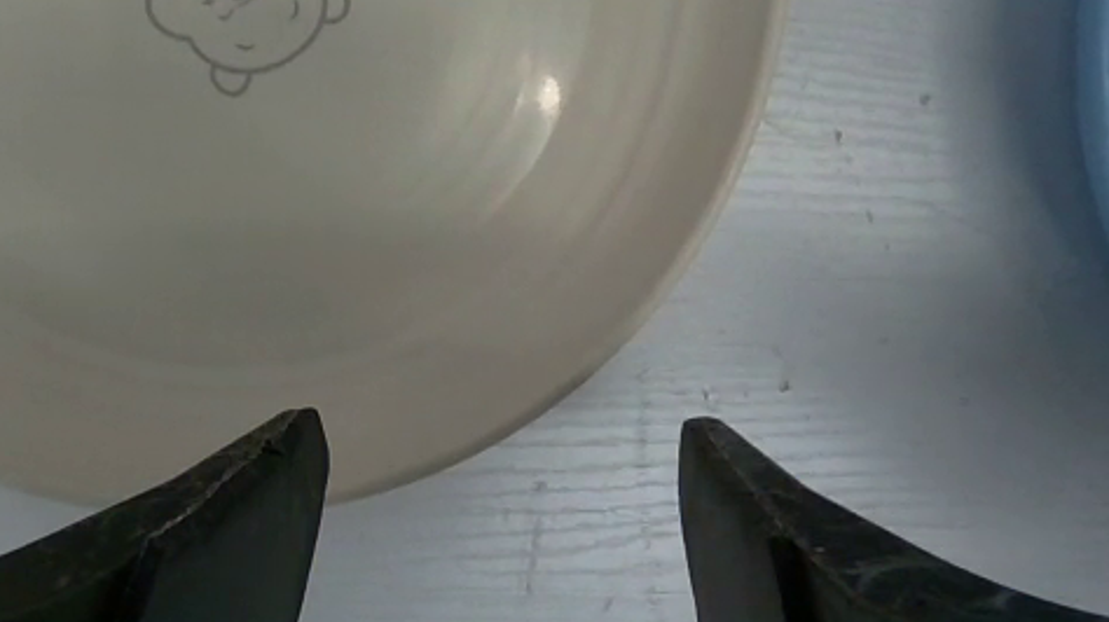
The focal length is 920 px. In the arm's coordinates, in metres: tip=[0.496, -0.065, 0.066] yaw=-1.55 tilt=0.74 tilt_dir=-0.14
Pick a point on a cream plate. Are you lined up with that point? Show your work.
Cream plate: at (244, 92)
Spot straight below the gripper: (478, 391)
Gap right in the picture ~ -0.043 m
Gap up in the picture ~ 0.058 m
Picture right, in the arm's axes = (cos(yaw), sin(yaw)) = (cos(-1.55), sin(-1.55)) = (0.021, -1.000)
Picture up, in the arm's axes = (-sin(yaw), cos(yaw)) = (1.000, 0.021)
Move = gap right * picture right + gap up * picture up = -0.043 * (0.021, -1.000) + 0.058 * (1.000, 0.021) = (0.057, 0.044) m
New position = tip + move = (0.496, -0.065) + (0.057, 0.044) = (0.553, -0.021) m
Distance to move = sqrt(0.057**2 + 0.044**2) = 0.072 m
Lined up (within 0.02 m)? 0.072 >= 0.02, so no
